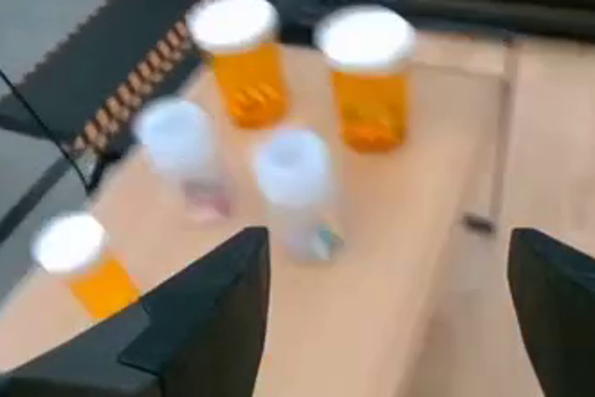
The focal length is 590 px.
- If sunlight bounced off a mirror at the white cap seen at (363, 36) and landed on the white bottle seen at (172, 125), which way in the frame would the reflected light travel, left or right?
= left
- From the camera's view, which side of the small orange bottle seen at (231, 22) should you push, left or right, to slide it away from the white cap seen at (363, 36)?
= right
